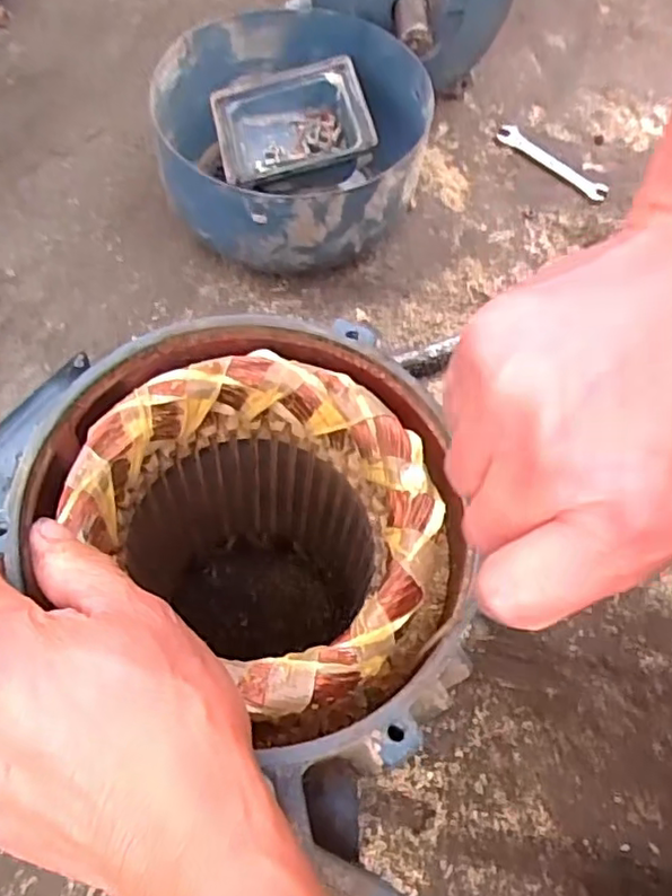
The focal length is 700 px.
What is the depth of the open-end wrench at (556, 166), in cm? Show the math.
Opposite edges: (499, 129), (606, 197)
True span parallel to the image plane ≈ 11.7 cm
Span in the image = √((606 − 499)² + (197 − 129)²) = 127 px
Depth = focal length × true span ÷ span in the image = 700 × 11.7 ÷ 127 = 64.5 cm
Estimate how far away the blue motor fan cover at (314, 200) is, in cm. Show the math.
Opposite edges: (149, 114), (434, 114)
True span parallel to the image plane ≈ 23.7 cm
Span in the image = 434 − 149 = 285 px
Depth = focal length × true span ÷ span in the image = 700 × 23.7 ÷ 285 = 58.2 cm
